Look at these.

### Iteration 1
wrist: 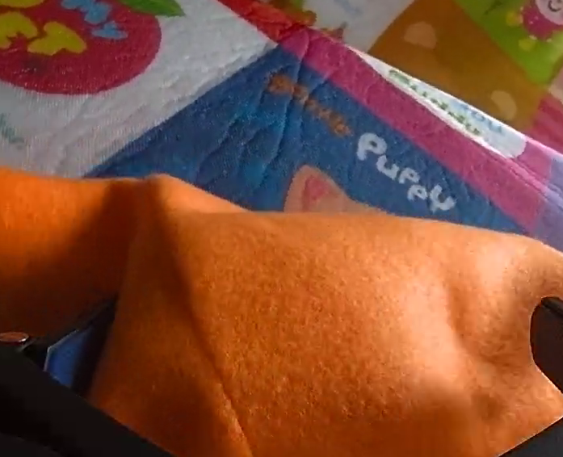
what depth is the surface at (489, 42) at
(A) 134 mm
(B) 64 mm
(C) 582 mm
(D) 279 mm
C
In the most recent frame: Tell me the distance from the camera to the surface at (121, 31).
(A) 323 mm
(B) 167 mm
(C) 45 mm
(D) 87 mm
A

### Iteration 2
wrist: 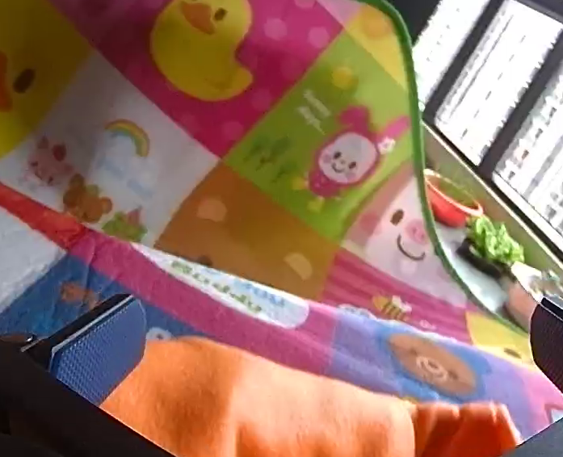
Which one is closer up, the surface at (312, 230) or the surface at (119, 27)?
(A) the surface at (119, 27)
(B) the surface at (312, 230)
A
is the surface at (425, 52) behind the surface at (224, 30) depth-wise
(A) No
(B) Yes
B
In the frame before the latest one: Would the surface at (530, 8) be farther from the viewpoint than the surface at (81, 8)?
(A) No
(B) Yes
B
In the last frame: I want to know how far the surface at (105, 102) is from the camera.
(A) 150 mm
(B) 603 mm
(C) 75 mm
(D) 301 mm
B

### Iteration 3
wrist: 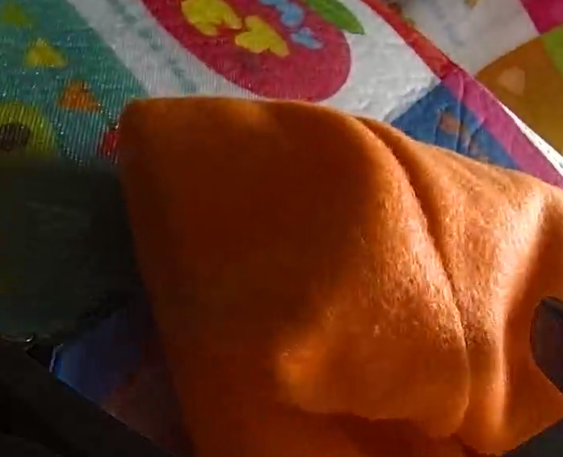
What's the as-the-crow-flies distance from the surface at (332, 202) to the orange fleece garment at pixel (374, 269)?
18 mm.
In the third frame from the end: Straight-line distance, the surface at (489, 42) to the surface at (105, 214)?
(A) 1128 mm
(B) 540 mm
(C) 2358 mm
B

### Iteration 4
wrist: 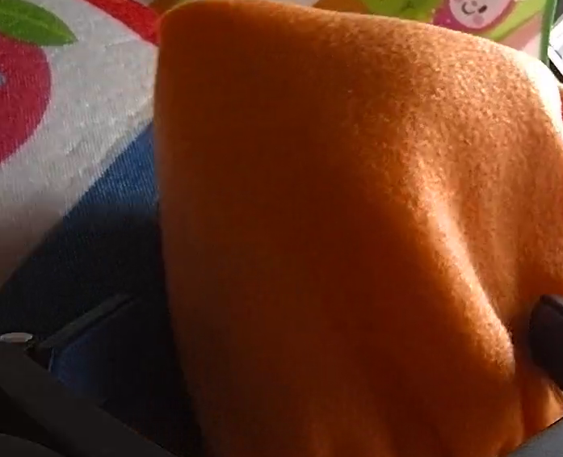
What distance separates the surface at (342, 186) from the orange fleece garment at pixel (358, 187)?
3 mm.
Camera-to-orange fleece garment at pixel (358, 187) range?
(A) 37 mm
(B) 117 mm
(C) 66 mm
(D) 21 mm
B

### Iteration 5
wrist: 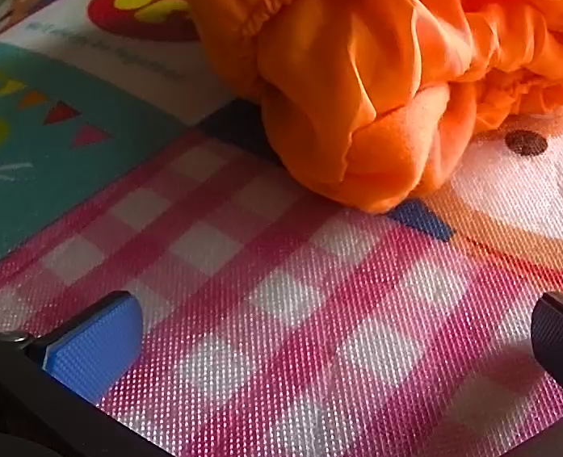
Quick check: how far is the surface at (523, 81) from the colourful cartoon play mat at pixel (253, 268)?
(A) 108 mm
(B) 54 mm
A
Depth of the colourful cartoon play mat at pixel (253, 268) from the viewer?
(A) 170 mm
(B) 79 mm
A
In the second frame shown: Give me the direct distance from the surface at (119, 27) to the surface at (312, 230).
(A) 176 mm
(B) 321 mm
B
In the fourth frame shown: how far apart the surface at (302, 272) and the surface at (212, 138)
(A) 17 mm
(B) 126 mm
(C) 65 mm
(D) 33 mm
D
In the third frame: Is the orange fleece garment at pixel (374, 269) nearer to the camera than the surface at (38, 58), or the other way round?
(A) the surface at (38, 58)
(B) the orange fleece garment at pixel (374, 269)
B
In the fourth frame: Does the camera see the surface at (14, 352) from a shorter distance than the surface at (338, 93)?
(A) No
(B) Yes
B
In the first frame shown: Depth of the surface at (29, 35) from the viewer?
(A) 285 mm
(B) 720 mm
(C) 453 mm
A
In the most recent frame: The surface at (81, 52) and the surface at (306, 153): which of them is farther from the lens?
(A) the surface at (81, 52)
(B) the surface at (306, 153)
A
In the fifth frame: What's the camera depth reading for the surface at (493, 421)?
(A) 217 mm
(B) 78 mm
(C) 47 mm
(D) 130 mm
D
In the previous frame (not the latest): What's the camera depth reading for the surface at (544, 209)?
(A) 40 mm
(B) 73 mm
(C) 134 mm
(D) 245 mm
C
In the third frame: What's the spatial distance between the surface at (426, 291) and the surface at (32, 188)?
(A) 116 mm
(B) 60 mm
A
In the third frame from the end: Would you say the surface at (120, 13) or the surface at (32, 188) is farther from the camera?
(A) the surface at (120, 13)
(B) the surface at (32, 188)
A
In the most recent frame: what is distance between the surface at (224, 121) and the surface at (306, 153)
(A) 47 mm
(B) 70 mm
B
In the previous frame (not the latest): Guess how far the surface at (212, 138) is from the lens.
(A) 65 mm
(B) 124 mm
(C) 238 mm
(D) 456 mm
B
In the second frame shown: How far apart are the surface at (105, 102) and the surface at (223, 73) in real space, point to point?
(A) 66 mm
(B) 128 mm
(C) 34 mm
B
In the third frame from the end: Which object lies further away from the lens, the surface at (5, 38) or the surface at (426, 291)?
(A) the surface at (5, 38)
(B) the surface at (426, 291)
A
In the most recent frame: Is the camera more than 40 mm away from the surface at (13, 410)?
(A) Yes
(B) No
A
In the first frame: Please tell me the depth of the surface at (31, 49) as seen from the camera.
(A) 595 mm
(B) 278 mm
B
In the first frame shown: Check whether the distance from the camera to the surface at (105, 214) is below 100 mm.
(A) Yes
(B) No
B
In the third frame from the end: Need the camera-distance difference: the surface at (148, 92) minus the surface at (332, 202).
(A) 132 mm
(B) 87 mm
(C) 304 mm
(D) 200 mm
B
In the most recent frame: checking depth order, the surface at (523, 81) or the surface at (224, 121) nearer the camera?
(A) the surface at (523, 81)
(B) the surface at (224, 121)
A
